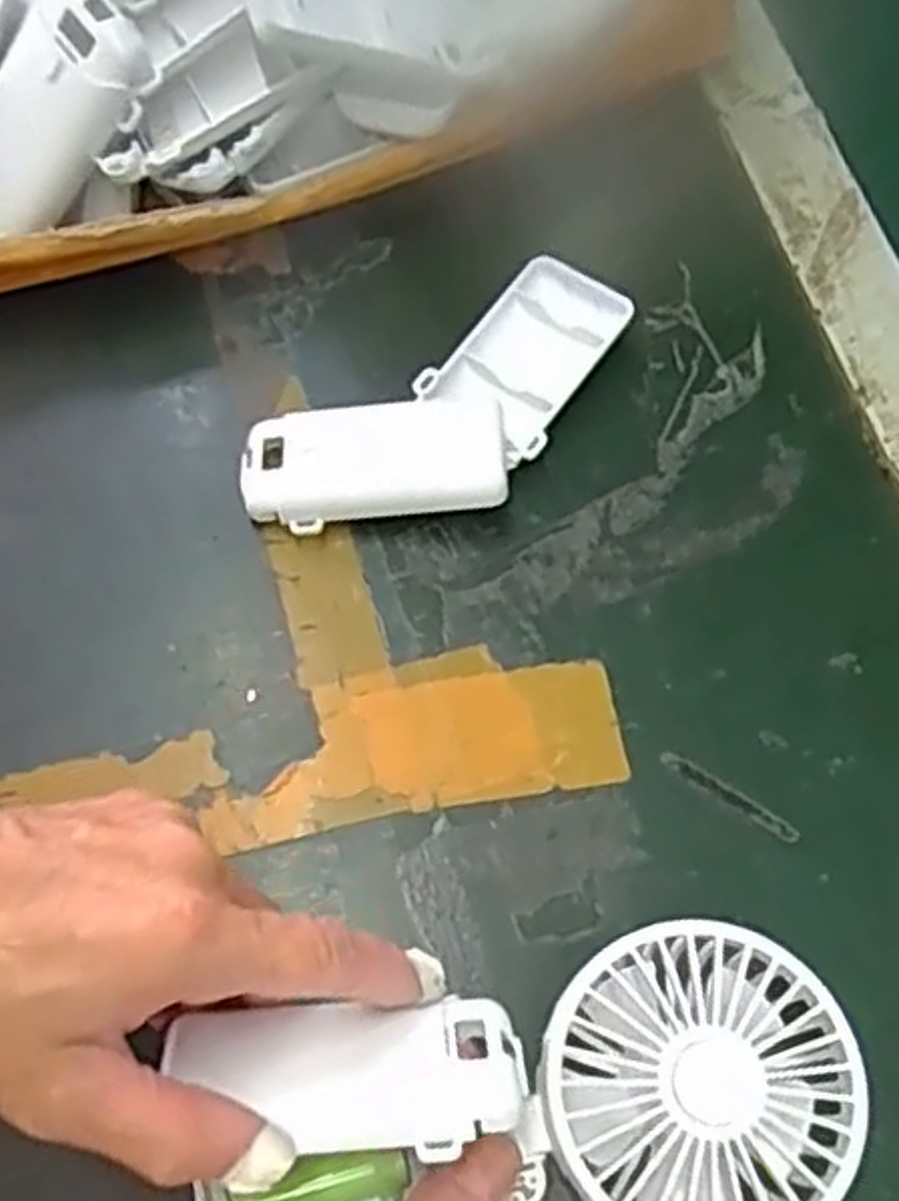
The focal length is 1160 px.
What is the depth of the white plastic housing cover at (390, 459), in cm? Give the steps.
Opposite edges: (240, 480), (507, 451)
Real size ≈ 9.7 cm
Apparent size = √((507 − 240)² + (480 − 451)²) = 269 px
Depth = focal length × real size ÷ apparent size = 1160 × 9.7 ÷ 269 = 41.8 cm
